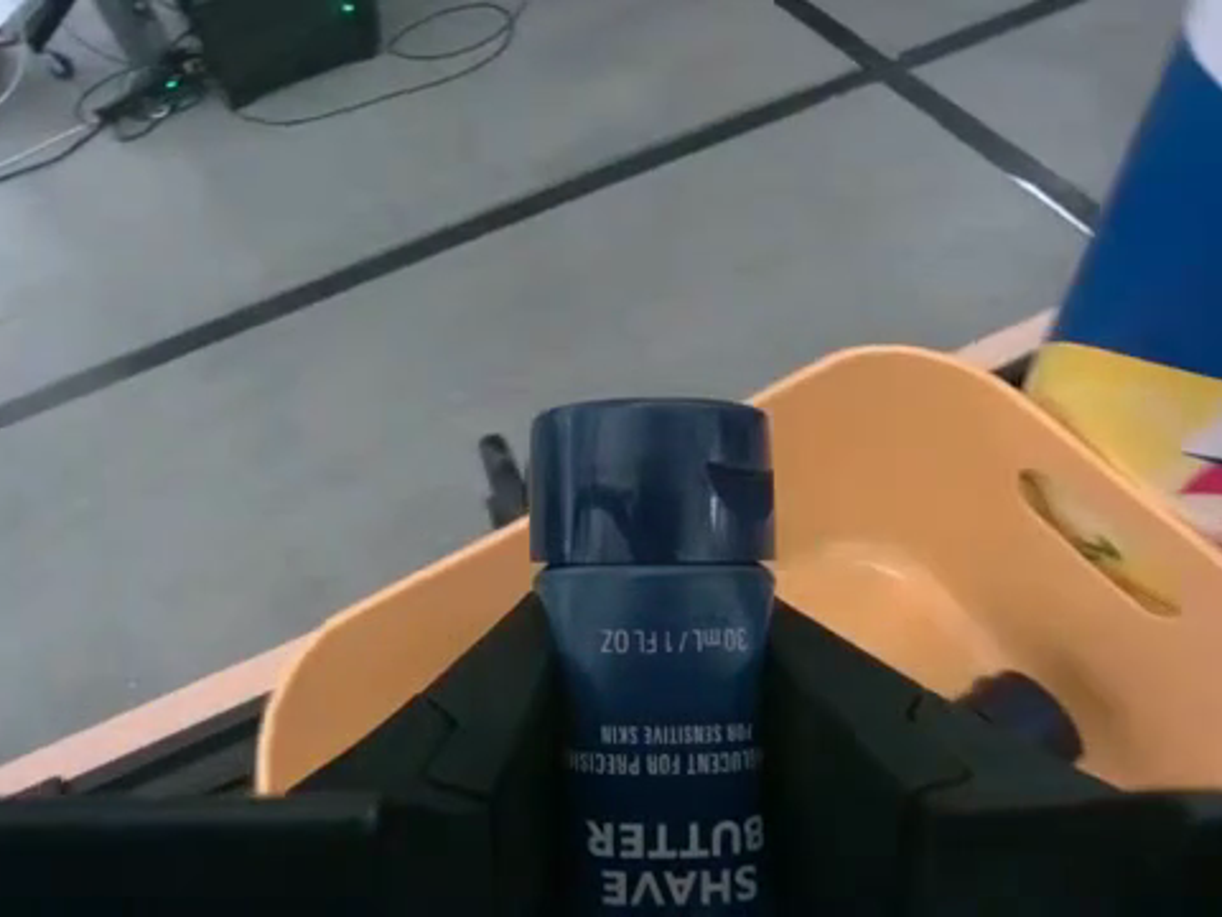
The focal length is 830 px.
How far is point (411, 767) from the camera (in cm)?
6.0
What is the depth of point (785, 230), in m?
1.653
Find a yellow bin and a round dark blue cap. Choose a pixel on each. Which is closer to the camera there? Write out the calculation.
Yellow bin: pixel (1213, 699), depth ≈ 18.5 cm
Round dark blue cap: pixel (653, 475), depth ≈ 8.6 cm
Comparison: 8.6 < 18.5
Closer to the camera: round dark blue cap
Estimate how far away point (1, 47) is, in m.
2.690
